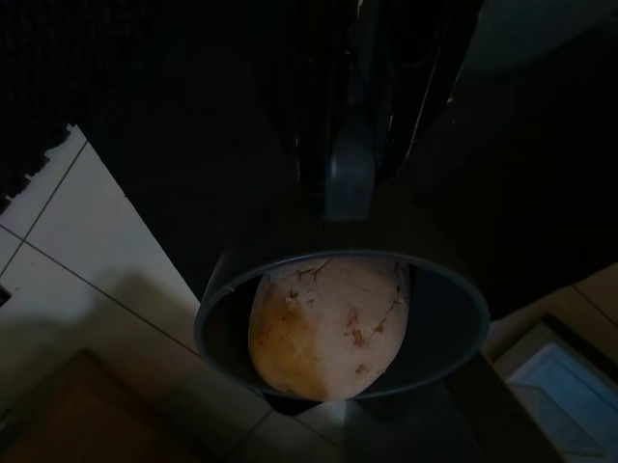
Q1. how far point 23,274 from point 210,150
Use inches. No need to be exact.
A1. Approx. 17 inches.

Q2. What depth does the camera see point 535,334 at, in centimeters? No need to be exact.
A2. Approx. 71 centimeters.

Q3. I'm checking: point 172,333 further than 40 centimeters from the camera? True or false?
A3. True.

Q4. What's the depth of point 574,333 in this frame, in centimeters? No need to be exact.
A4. Approx. 64 centimeters.

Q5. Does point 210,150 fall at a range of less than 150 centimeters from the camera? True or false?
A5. True.

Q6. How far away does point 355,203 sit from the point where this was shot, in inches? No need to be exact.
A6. Approx. 3 inches.

